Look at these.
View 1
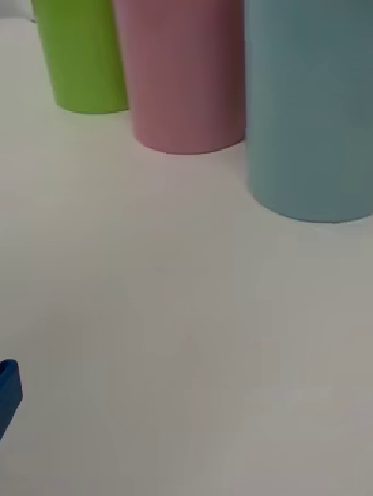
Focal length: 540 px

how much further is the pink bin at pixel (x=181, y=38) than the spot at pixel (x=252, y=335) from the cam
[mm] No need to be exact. approximately 133 millimeters
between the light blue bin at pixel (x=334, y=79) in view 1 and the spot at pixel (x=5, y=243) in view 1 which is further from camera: the spot at pixel (x=5, y=243) in view 1
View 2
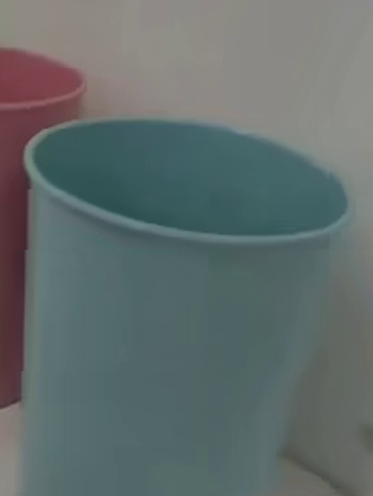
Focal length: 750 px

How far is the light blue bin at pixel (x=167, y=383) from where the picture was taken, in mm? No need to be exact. approximately 337 millimeters
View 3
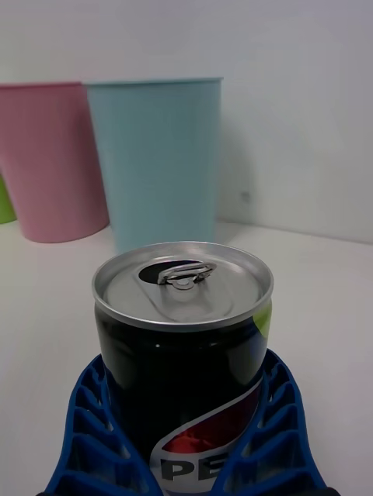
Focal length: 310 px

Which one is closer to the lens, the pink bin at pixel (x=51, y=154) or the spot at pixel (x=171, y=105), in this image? the spot at pixel (x=171, y=105)
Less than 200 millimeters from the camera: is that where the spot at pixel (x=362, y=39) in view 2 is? no
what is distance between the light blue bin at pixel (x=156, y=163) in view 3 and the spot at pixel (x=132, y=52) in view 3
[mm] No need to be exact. approximately 248 millimeters
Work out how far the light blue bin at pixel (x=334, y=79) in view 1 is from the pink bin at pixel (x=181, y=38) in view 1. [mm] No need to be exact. approximately 189 millimeters
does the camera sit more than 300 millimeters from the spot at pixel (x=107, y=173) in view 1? yes
